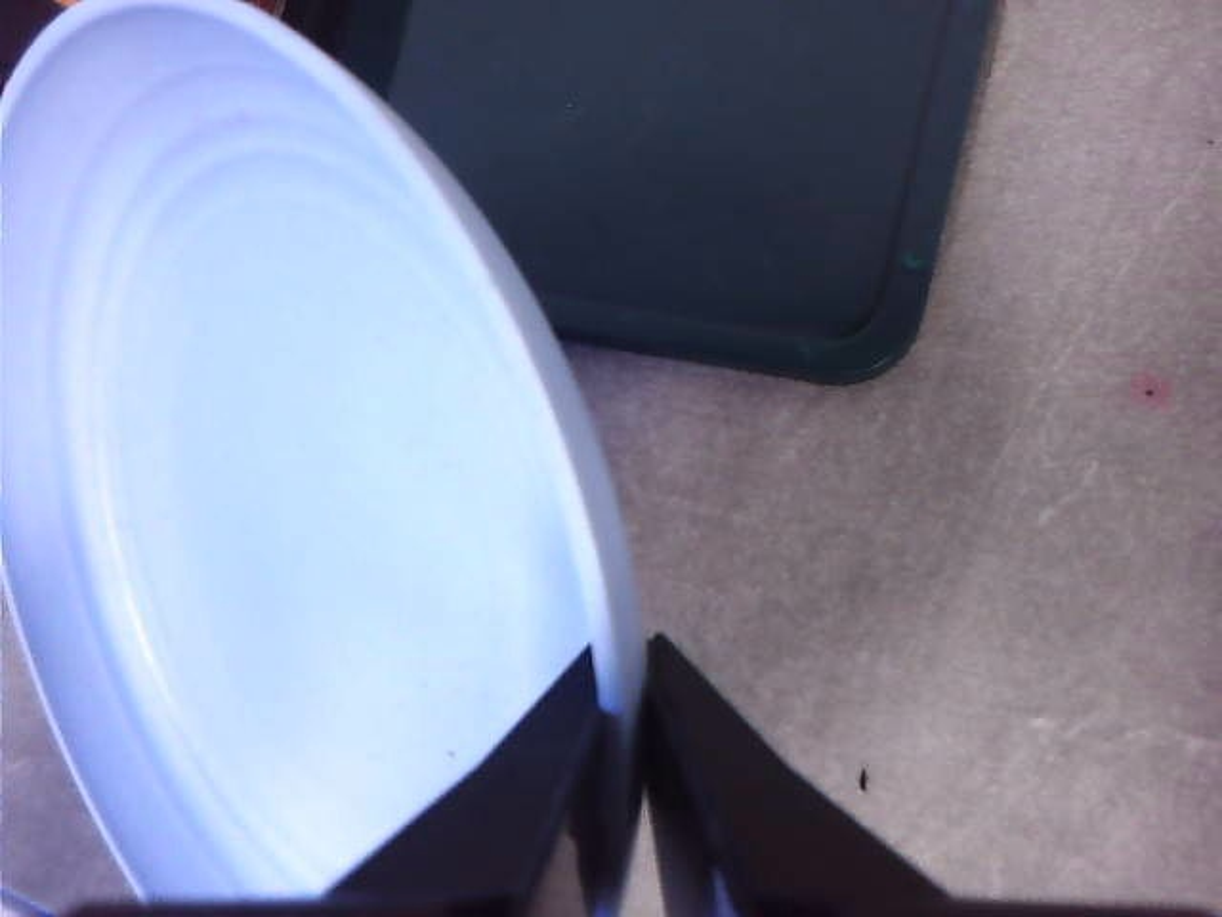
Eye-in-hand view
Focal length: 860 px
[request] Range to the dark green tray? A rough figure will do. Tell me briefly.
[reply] Close to 289 mm.
